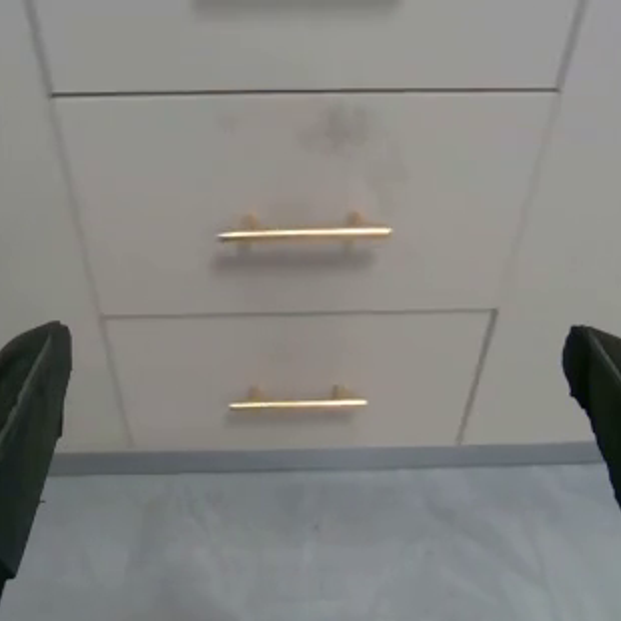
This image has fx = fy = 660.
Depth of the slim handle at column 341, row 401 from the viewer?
Approx. 71.1 cm.
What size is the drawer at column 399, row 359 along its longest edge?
Approx. 37.8 cm.
